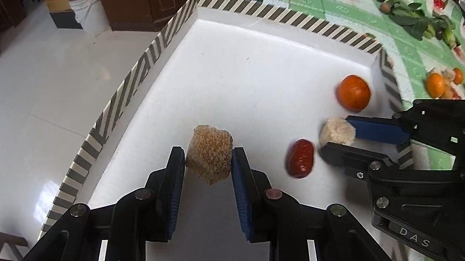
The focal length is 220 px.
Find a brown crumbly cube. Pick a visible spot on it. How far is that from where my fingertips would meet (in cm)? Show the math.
Where the fingertips would meet: pixel (206, 159), depth ≈ 13.1 cm
Brown crumbly cube: pixel (210, 149), depth ≈ 11.3 cm
Forward = object depth - fingertip depth = 11.3 - 13.1 = -1.8 cm
Right of the fingertips ≈ 0.2 cm
Down from the fingertips ≈ -1.0 cm
Distance = sqrt(forward^2 + right^2 + down^2) = sqrt((-1.8)^2 + 0.2^2 + (-1.0)^2) = 2.1 cm
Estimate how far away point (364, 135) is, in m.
0.135
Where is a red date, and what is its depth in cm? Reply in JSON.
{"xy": [299, 162], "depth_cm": 13.0}
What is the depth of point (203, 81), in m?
0.189
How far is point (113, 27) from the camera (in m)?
1.532
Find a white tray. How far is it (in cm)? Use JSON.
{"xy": [258, 78], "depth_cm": 19.0}
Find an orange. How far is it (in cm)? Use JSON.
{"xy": [352, 93], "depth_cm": 15.4}
